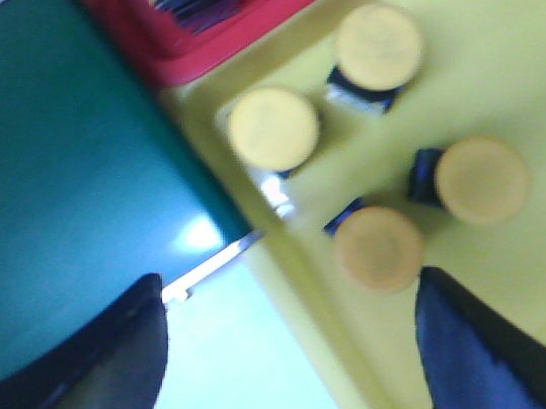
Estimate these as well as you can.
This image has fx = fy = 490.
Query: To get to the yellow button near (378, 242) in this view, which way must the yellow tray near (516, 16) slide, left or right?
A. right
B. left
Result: B. left
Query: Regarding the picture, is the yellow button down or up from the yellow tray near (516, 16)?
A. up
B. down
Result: B. down
